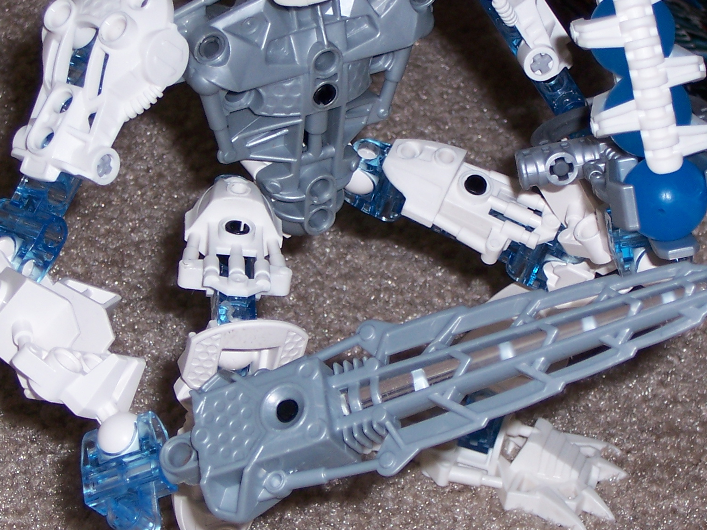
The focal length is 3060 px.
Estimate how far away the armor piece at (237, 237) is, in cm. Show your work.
Opposite edges: (234, 175), (234, 296)
Actual size ≈ 2.4 cm
Size in the image = 296 − 175 = 121 px
Depth = focal length × actual size / size in the image = 3060 × 2.4 / 121 = 60.7 cm
